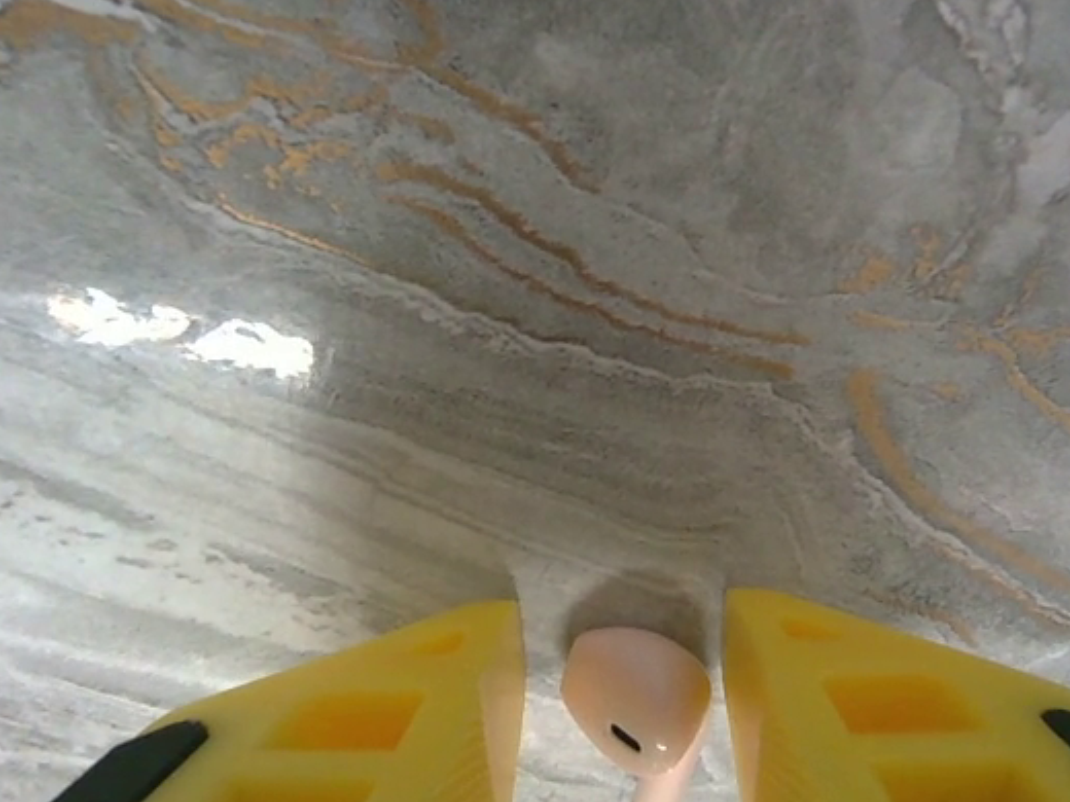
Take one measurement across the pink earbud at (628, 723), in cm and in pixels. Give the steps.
True size ≈ 1.5 cm
Edge pixels: (575, 723), (706, 723)
Size in pixels = 706 − 575 = 131 px
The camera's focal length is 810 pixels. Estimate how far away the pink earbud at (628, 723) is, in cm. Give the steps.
Depth = focal length × true size / size in pixels = 810 × 1.5 / 131 = 9.3 cm
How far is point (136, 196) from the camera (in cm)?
6.9
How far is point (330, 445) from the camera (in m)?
0.081
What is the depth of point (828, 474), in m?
0.086
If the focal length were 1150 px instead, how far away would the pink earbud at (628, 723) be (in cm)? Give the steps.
Depth = focal length × true size / size in pixels = 1150 × 1.5 / 131 = 13.2 cm
